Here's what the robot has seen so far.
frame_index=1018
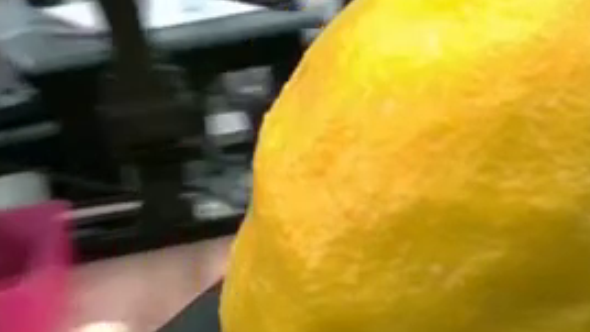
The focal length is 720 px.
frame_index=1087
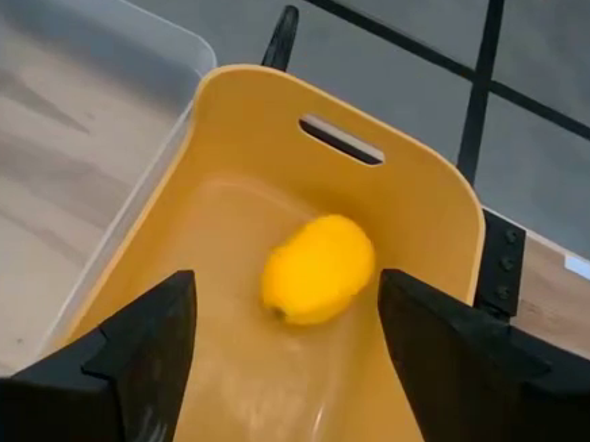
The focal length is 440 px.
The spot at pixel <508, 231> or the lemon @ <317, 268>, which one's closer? lemon @ <317, 268>
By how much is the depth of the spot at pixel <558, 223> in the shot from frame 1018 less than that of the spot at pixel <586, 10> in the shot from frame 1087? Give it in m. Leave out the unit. 2.21
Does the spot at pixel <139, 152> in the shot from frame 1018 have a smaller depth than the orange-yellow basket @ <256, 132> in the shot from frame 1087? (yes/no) No.
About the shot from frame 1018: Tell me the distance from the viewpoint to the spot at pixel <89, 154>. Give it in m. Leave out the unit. 1.00
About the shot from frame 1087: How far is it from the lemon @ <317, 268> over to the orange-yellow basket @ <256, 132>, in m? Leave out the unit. 0.08
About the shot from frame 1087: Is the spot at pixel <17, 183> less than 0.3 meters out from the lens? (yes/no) Yes.
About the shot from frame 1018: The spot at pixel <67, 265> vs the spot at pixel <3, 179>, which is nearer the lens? spot at pixel <67, 265>
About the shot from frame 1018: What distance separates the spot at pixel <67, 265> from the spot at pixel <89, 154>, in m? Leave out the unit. 0.37
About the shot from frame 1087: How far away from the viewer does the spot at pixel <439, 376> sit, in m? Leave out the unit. 0.08
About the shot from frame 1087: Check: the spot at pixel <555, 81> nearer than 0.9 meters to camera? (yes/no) No.
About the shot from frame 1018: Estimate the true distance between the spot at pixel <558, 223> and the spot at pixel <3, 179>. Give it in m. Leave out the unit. 1.00
